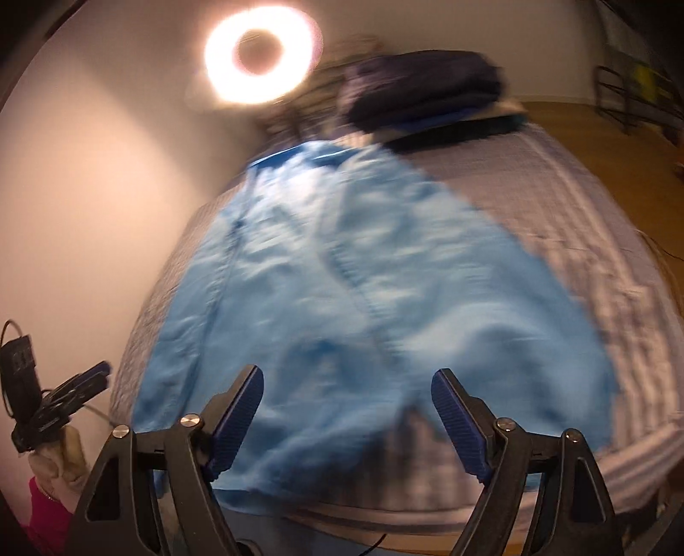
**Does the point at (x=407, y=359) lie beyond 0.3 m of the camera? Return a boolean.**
false

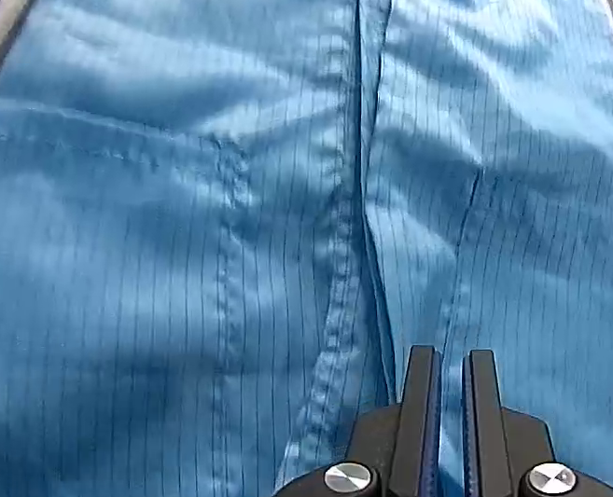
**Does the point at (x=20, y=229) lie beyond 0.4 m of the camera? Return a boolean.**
false

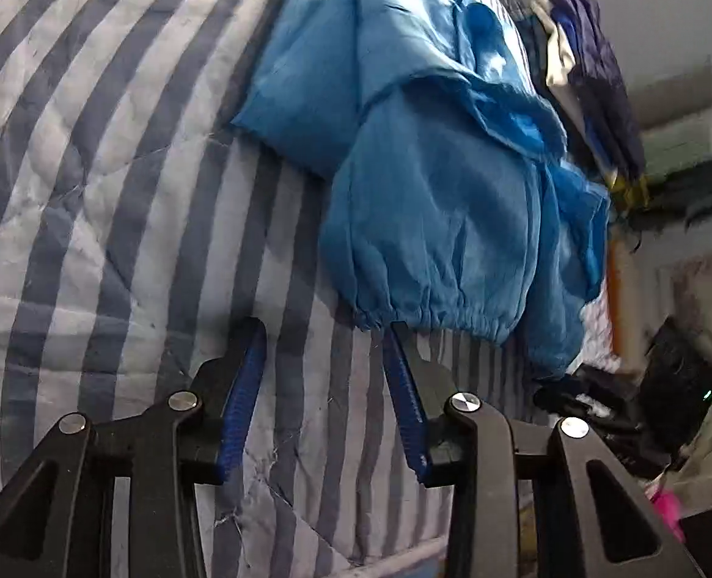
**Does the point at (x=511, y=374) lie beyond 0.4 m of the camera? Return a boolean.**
false

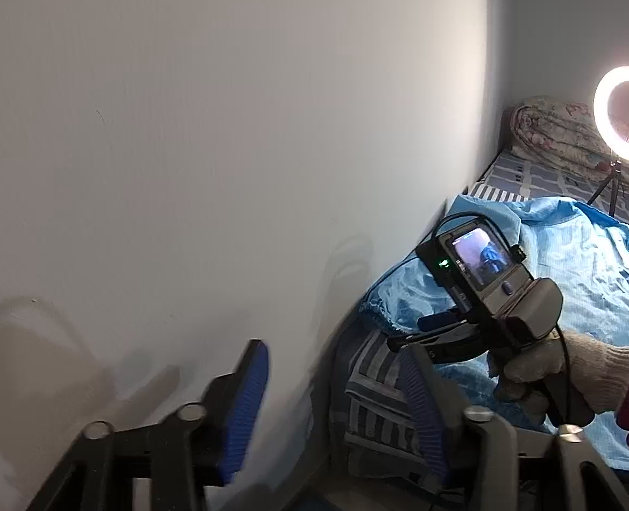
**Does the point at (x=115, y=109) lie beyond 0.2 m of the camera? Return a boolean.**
false

